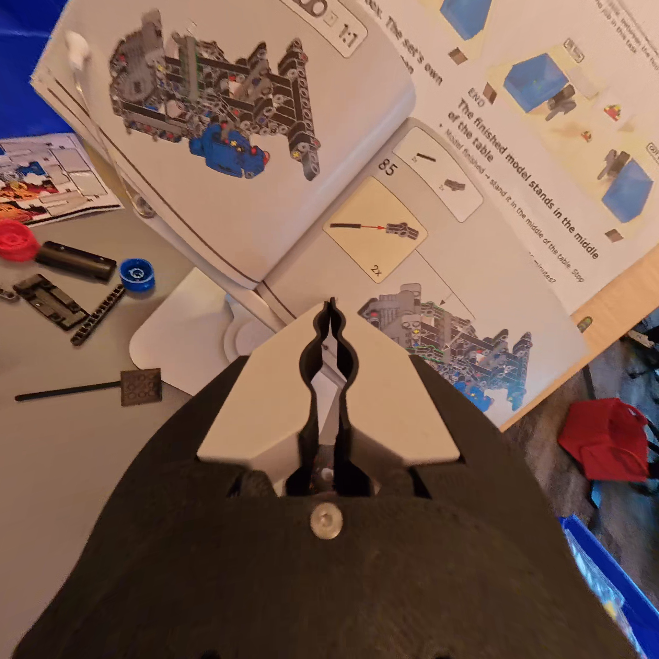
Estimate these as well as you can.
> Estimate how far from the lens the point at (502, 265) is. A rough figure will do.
15 centimetres.
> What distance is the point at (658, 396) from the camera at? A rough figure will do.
271 centimetres.
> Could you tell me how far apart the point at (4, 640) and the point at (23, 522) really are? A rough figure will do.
7 centimetres.
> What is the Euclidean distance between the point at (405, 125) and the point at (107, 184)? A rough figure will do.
35 centimetres.
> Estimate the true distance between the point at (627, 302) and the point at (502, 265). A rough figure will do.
10 centimetres.
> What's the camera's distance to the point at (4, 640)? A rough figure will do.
19 centimetres.
